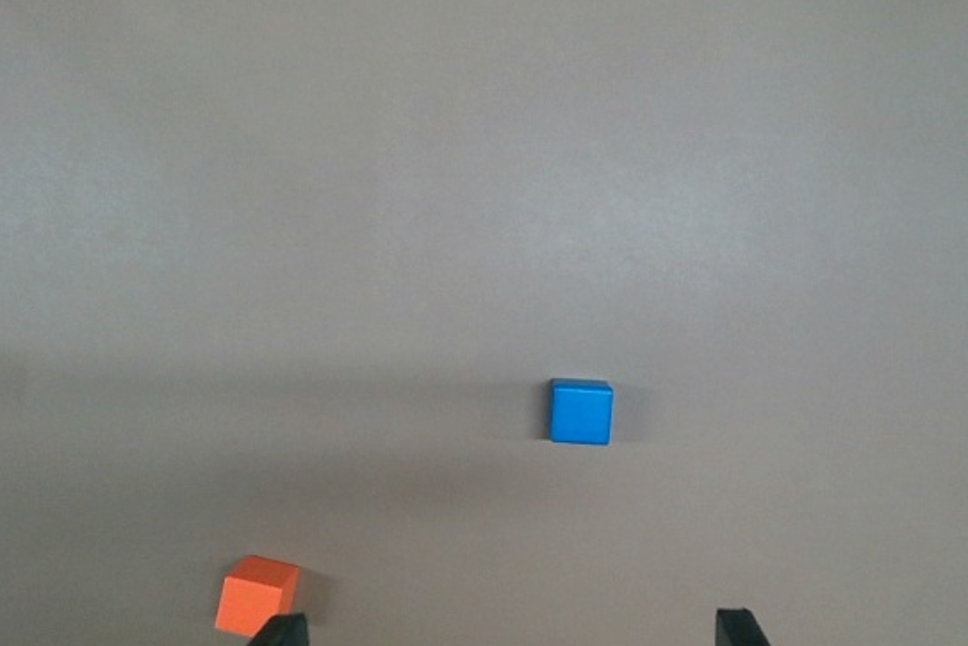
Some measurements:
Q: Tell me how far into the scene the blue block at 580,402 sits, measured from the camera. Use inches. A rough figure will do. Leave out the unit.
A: 23
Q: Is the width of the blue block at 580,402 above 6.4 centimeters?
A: no
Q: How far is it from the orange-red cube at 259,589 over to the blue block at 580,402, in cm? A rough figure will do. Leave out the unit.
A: 32
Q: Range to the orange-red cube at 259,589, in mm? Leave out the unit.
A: 588
